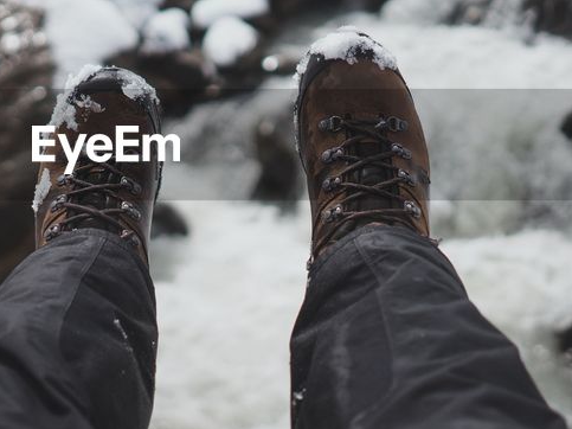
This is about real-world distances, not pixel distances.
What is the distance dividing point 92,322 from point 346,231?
0.51 meters

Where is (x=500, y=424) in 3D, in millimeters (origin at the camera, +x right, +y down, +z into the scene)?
(199, 195, 713)

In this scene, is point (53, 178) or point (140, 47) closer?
point (53, 178)

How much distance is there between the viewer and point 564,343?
6.80 ft

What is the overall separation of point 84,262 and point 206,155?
59.1 inches

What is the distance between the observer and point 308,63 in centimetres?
167

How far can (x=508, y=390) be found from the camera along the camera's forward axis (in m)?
0.78

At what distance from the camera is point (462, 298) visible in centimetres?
100

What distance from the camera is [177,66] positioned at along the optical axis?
258 cm

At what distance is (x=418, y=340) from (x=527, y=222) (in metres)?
1.69

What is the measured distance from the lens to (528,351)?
2080 millimetres

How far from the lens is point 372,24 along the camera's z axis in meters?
2.94

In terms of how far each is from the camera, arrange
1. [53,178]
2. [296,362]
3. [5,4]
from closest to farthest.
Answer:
[296,362]
[53,178]
[5,4]

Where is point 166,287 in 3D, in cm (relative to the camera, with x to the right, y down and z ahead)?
(-39, 23, 226)

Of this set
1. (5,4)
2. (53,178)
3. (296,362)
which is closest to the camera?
(296,362)

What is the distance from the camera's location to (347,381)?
895mm

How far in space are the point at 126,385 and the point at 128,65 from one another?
1498 millimetres

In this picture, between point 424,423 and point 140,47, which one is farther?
point 140,47

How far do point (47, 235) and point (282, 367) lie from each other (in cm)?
90

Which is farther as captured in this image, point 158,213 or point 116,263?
point 158,213

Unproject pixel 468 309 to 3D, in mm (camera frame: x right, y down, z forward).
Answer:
(229, 118, 944)

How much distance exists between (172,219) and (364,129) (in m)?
1.03

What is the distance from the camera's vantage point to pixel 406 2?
9.72ft
